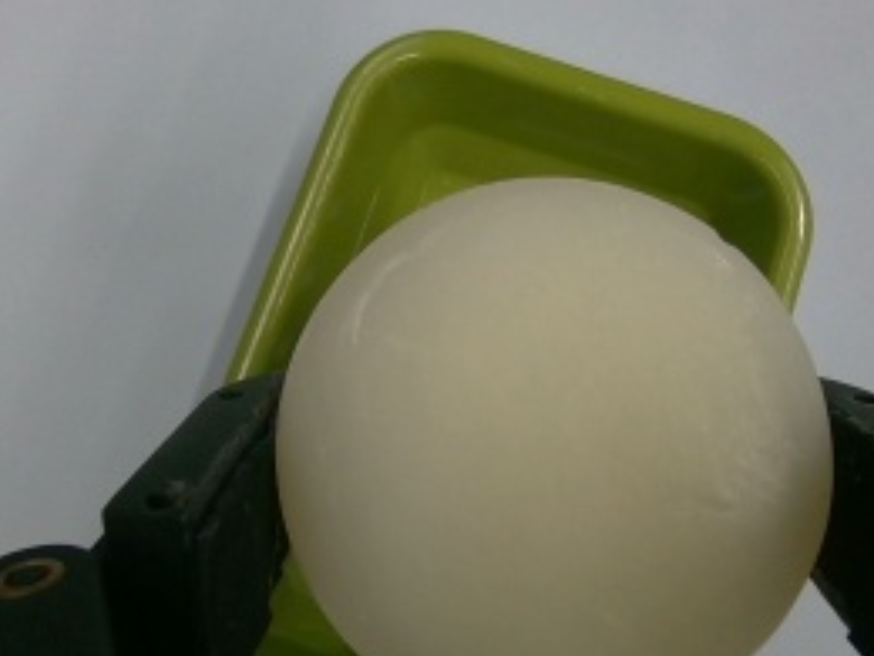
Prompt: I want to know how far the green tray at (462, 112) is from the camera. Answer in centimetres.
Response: 15.0

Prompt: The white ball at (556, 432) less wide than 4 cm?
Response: nope

